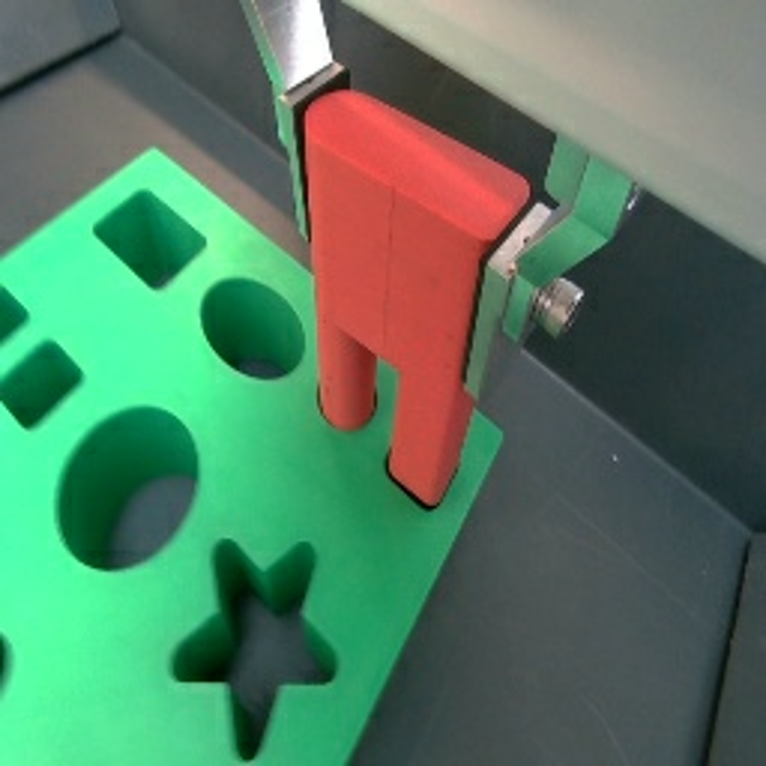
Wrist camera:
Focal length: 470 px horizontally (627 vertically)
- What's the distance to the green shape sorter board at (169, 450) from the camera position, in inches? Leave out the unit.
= 8.7
